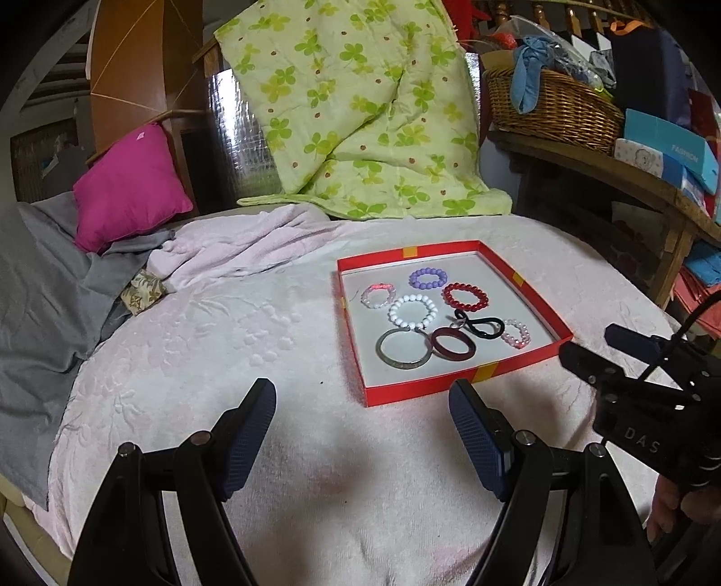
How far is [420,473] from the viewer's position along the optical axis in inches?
8.04

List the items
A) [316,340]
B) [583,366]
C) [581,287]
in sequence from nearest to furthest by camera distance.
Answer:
1. [583,366]
2. [316,340]
3. [581,287]

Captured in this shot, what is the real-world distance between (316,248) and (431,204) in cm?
36.2

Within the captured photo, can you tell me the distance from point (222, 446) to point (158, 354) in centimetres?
39.2

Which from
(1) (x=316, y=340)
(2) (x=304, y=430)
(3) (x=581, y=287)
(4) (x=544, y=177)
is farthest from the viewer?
(4) (x=544, y=177)

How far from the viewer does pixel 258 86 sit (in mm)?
667

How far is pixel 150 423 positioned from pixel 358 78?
101.2 cm

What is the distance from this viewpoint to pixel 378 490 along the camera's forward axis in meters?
0.196

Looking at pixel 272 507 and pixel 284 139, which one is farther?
pixel 284 139

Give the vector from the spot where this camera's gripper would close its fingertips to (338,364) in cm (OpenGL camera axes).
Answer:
(-2.6, -2.9, -18.7)

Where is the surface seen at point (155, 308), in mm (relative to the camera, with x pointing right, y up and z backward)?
(-436, 2, -471)

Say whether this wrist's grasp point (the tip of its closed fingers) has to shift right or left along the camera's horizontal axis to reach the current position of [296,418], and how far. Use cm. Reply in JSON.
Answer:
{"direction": "left", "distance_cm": 6.5}

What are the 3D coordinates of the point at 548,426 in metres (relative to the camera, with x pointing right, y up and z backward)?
(0.188, -0.117, -0.212)

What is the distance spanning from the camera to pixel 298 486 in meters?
0.201

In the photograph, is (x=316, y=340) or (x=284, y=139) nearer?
(x=316, y=340)

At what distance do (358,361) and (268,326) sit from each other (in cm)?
16.4

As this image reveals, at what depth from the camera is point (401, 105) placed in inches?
29.55

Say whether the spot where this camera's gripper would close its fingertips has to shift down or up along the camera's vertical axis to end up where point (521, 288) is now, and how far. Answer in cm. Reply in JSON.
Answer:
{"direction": "up", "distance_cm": 6.6}

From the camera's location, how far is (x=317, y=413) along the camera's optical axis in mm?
265

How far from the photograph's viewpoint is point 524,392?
249mm

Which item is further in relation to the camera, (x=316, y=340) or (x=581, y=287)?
(x=581, y=287)

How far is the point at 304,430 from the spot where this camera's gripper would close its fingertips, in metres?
0.154

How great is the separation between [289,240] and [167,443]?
45.5cm

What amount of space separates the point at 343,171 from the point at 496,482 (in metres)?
0.905

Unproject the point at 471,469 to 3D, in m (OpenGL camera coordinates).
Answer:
(0.097, -0.139, -0.199)

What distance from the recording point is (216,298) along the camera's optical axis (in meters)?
0.464

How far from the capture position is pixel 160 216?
579 millimetres
